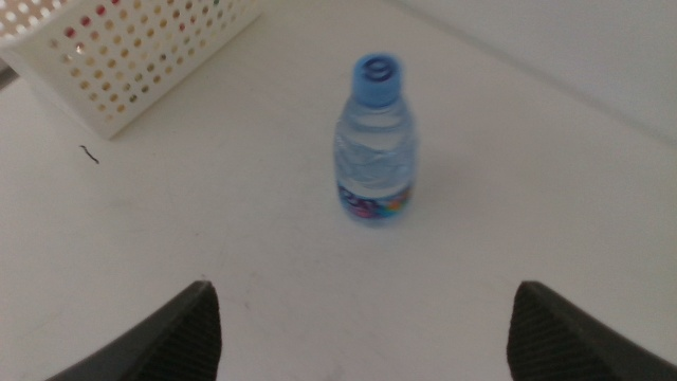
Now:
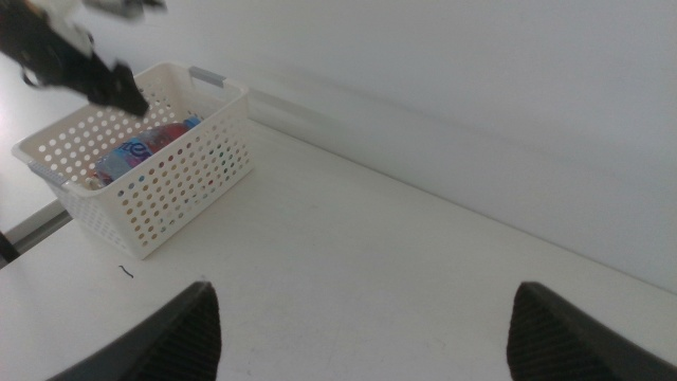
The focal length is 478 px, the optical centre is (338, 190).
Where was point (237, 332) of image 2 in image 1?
[234, 249]
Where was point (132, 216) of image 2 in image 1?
[81, 79]
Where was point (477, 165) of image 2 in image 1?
[604, 20]
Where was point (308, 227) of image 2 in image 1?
[335, 103]
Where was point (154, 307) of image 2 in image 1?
[125, 206]
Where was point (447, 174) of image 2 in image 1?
[549, 32]
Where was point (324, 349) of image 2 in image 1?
[351, 282]
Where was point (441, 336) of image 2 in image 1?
[518, 274]
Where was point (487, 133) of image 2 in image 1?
out of view
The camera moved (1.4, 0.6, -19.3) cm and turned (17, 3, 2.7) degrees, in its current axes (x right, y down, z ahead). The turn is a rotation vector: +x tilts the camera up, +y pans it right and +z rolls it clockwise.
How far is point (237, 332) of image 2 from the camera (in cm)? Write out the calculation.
In image 1: (234, 249)
Lens distortion: small
With the camera's turn undone = (234, 249) rotated by (-17, -3, -2.7) degrees = (204, 411)
Parallax in y = 411 - 332 = 79 px
Pixels from centre = 411 - 190 = 221 px
Depth = (focal length × move down - pixels from centre × move ahead) / parallax = (478 × 0.6 - 221 × (-19.3)) / 79 = (286.8 - (-4265.3)) / 79 = 4552.1 / 79 = 57.6 cm
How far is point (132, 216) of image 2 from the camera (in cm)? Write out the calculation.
In image 1: (81, 79)
Lens distortion: small
With the camera's turn undone = (81, 79) rotated by (-17, -3, -2.7) degrees = (52, 235)
Parallax in x = 52 - 132 = -80 px
Pixels from centre = 52 - 338 = -286 px
Depth = (focal length × move right - pixels from centre × move ahead) / parallax = (478 × 1.4 - (-286) × (-19.3)) / (-80) = (669.2 - 5519.8) / (-80) = -4850.6 / (-80) = 60.6 cm
